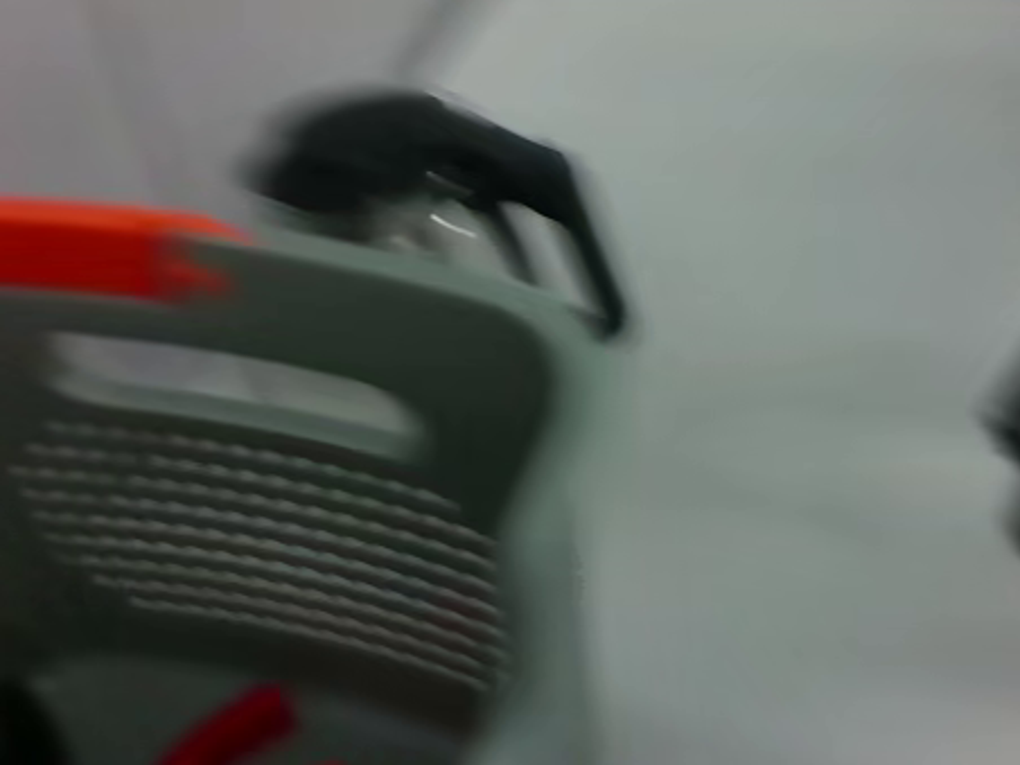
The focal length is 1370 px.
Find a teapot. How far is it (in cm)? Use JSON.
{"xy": [436, 170], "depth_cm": 50.1}
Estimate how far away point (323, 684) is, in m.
0.457
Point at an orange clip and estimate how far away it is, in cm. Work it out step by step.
Pixel: (25, 247)
Endpoints: (39, 288), (40, 200)
Apparent span = √((40 - 39)² + (288 - 200)²) = 88 px
Real span ≈ 2.4 cm
Depth = focal length × real span / apparent span = 1370 × 2.4 / 88 = 37.4 cm
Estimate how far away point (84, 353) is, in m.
0.412
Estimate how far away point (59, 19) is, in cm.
47.9
